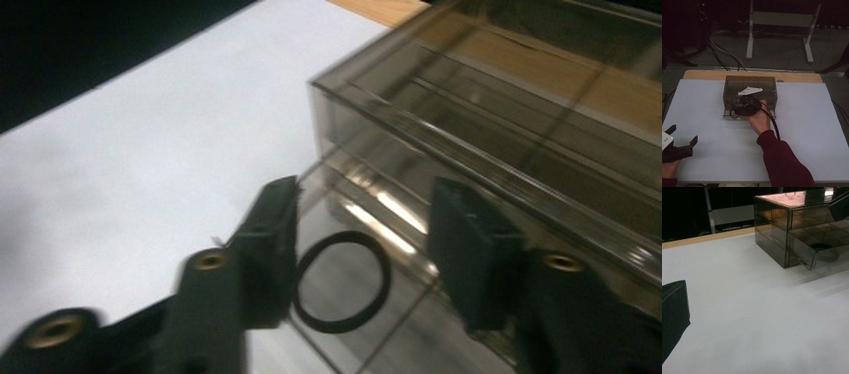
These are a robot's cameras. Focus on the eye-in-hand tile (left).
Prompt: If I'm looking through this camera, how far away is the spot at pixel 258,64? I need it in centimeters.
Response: About 33.3 cm.

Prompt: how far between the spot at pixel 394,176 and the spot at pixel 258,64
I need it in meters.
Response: About 0.242 m.

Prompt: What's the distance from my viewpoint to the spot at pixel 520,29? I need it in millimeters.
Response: About 196 mm.

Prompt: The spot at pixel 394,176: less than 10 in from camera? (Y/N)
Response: Y.

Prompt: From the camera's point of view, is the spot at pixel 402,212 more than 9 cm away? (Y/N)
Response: Y.

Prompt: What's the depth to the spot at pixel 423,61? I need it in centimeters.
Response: About 18.3 cm.

